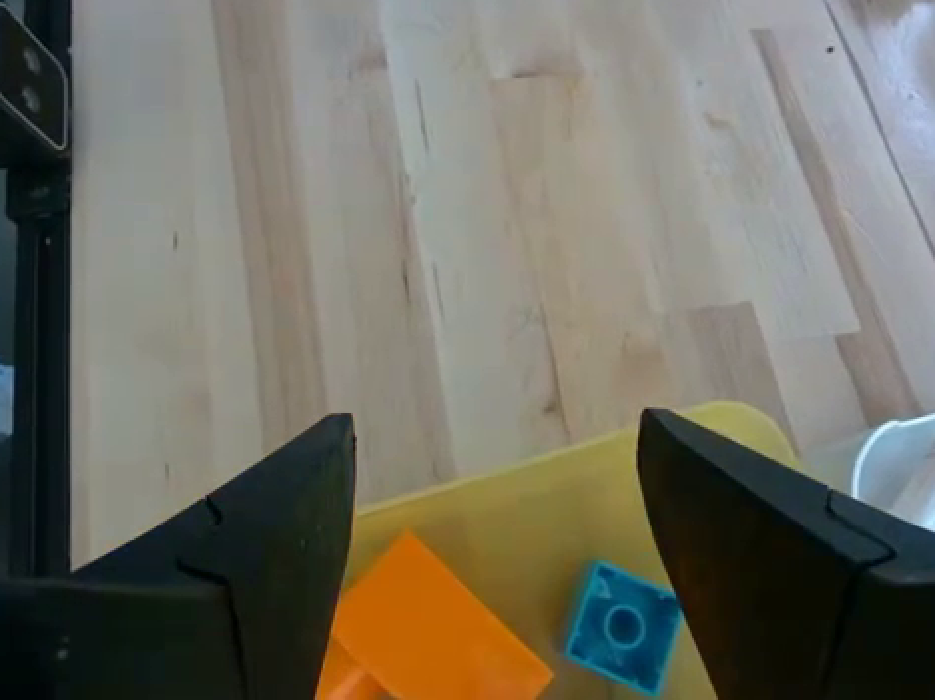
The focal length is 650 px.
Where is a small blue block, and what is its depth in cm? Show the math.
Position in the image: (624, 621)
Edges: (575, 607), (672, 648)
Span in pixels = sqrt((672 - 575)^2 + (648 - 607)^2) = 105 px
Physical span: about 3.4 cm
Distance from the camera = focal length * physical span / span in pixels = 650 * 3.4 / 105 = 21.0 cm
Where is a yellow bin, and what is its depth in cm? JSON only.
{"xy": [473, 495], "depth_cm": 24.1}
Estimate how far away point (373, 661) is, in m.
0.19
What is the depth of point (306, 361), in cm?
25.3
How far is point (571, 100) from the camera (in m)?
0.29
